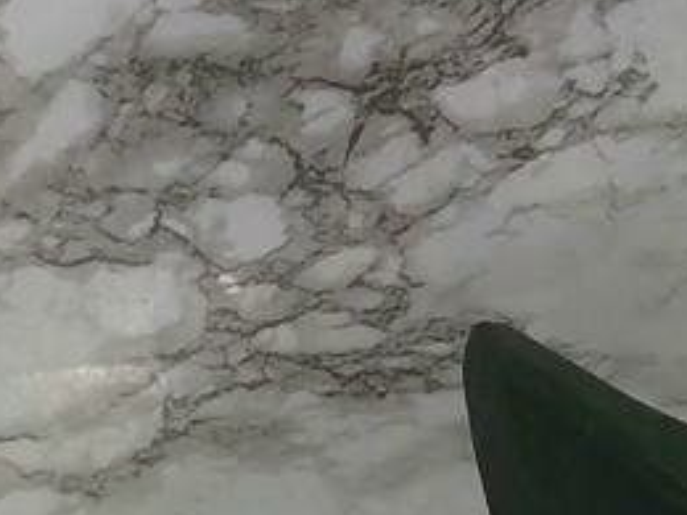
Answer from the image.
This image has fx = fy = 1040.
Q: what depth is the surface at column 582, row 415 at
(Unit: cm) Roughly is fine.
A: 11 centimeters
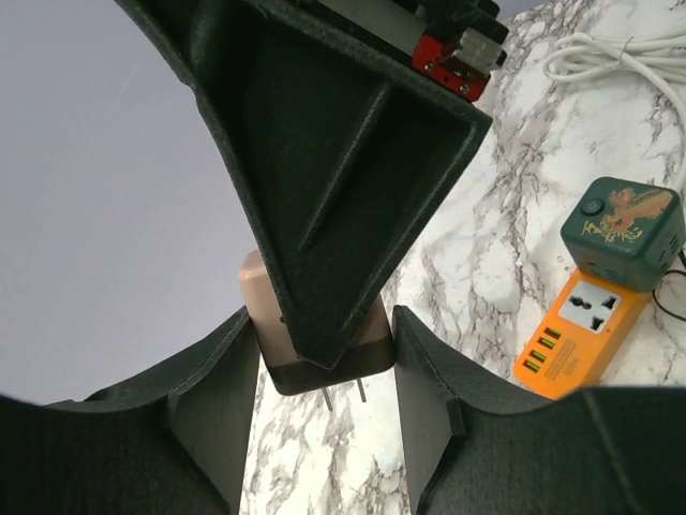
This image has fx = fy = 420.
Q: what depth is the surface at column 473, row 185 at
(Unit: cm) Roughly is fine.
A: 49 centimeters
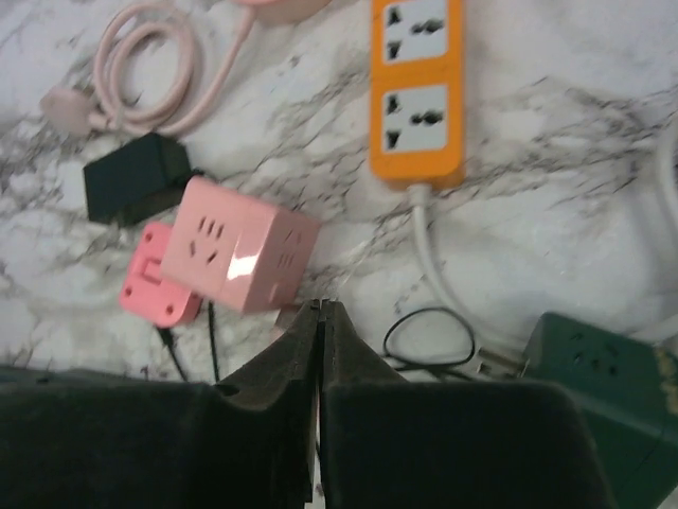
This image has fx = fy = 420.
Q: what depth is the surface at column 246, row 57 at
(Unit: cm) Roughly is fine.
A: 29 centimeters
